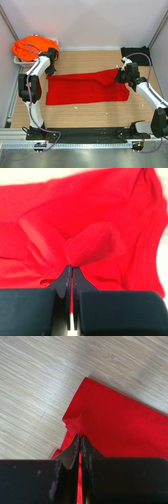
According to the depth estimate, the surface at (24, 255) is 30 centimetres from the camera.
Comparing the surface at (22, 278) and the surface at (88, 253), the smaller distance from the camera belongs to the surface at (88, 253).
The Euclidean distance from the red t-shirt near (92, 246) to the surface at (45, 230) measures 14 centimetres.
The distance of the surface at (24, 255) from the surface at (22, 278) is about 5 centimetres.
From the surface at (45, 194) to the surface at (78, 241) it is 17 centimetres.
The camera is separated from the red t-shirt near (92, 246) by 15 centimetres.
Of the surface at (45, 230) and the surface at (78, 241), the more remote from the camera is the surface at (45, 230).
